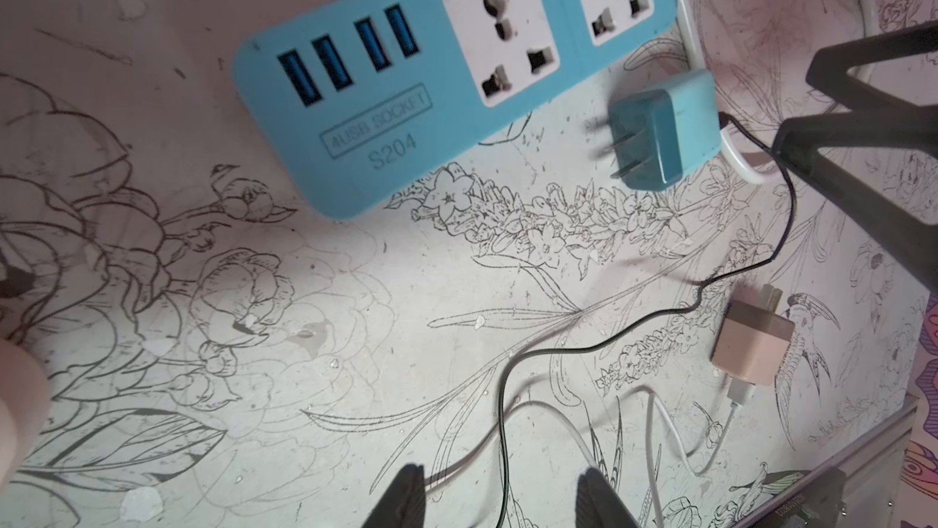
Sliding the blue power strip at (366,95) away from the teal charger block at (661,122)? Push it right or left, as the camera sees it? Left
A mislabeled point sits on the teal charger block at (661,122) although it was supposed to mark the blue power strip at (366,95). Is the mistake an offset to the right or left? Right
